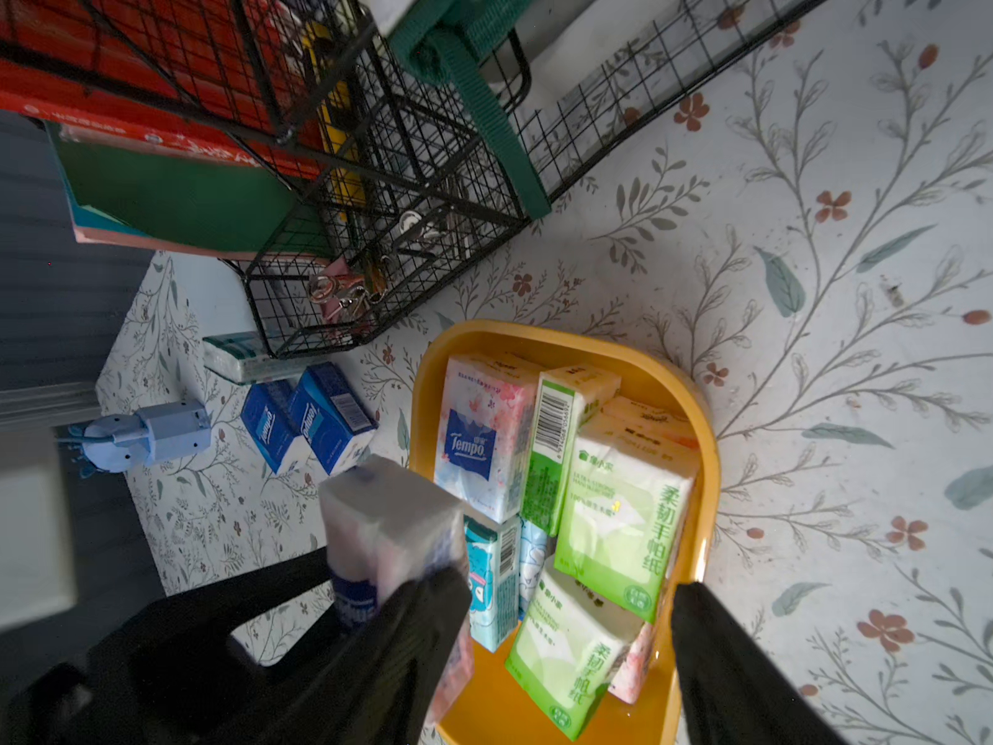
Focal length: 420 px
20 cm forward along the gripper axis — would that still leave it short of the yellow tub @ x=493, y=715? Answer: No
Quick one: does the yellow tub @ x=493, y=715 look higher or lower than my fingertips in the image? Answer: Lower
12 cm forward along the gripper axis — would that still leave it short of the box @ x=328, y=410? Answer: Yes
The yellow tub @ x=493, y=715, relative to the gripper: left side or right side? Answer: Left
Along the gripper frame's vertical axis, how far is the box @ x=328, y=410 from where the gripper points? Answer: Down: 9.9 cm
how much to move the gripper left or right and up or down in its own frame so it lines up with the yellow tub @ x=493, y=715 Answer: Left: 4.1 cm / down: 21.7 cm
